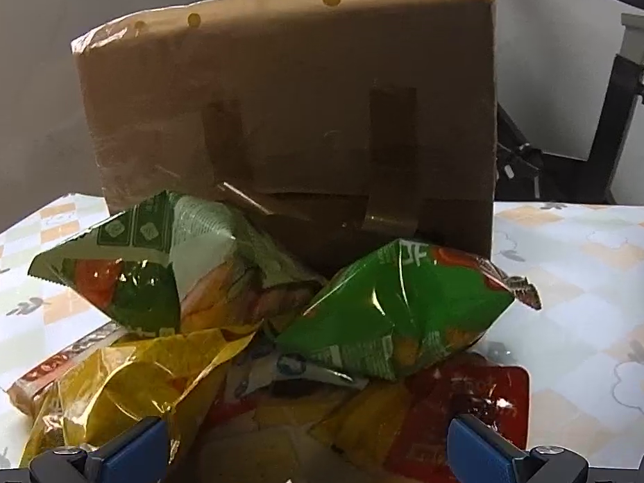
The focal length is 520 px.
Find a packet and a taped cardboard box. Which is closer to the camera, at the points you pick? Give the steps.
Packet: pixel (408, 305), depth ≈ 26.2 cm
Taped cardboard box: pixel (331, 108), depth ≈ 30.4 cm
Compare the depths: 26.2 < 30.4
Closer to the camera: packet
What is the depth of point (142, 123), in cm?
34.0
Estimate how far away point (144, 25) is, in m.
0.303
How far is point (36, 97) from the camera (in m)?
1.054
